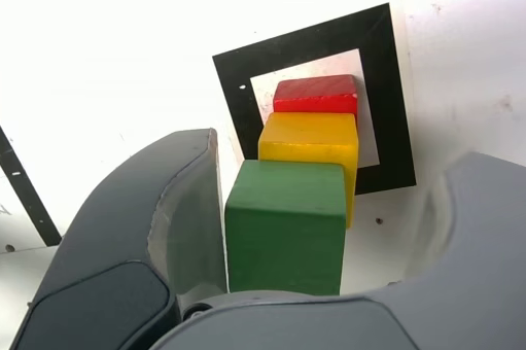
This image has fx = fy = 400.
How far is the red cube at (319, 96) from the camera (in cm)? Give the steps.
Real span ≈ 4.0 cm
Endpoints: (274, 96), (356, 96)
Span in pixels = 356 − 274 = 82 px
Distance from the camera = focal length × real span / span in pixels = 400 × 4.0 / 82 = 19.5 cm
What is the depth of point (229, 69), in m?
0.237
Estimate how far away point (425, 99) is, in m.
0.218
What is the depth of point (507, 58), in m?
0.201
